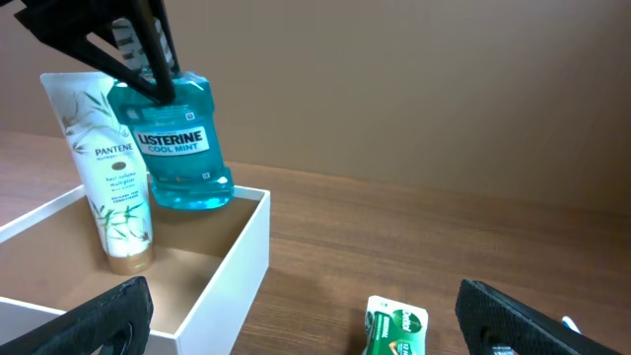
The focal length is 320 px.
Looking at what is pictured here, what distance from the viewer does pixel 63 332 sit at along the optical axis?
0.06 meters

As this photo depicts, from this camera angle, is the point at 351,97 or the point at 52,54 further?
the point at 52,54

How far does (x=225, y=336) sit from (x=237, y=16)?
1.633ft

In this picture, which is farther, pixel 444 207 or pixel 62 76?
pixel 444 207

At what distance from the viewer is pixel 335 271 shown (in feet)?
1.26

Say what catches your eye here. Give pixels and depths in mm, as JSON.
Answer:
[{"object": "white Pantene tube", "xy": [112, 177], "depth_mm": 304}, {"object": "box", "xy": [246, 266], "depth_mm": 286}, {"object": "bottle", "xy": [177, 148], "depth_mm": 265}]

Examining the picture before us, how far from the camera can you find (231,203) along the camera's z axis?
34.5 cm

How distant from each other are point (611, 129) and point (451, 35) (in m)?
0.31

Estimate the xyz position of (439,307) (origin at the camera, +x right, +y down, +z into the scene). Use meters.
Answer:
(0.138, 0.142, 0.346)

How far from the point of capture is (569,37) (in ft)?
1.57

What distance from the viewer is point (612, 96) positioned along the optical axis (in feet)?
1.65

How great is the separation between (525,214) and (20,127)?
1061mm

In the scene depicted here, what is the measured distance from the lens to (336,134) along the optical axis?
60.4cm

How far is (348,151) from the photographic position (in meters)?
0.61

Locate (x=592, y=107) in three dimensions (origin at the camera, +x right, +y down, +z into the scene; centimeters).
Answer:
(45.5, -11.1, 51.6)

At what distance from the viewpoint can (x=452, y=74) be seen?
0.53 meters

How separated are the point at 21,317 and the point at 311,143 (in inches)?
19.08

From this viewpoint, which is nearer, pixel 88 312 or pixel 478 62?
pixel 88 312
